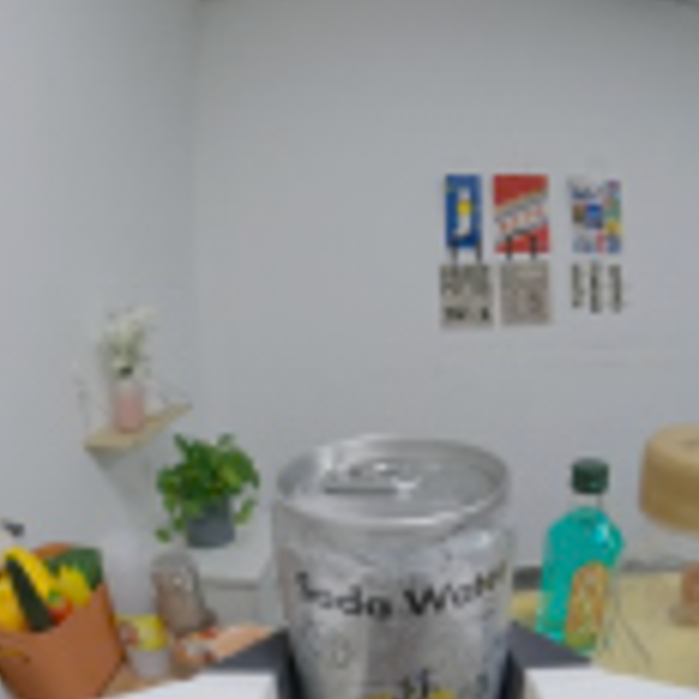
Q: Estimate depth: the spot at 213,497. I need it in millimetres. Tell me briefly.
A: The estimated depth of the spot at 213,497 from the camera is 1284 mm.
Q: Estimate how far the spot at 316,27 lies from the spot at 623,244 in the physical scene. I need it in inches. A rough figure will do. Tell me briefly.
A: From the spot at 623,244 to the spot at 316,27 it is 58 in.
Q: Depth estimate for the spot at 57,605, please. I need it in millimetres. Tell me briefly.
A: From where the picture was taken, the spot at 57,605 is about 513 mm away.
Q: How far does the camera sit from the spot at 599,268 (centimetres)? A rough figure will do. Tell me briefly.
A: The estimated depth of the spot at 599,268 from the camera is 181 cm.
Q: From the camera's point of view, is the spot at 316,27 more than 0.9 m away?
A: Yes.
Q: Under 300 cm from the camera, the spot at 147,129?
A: Yes.
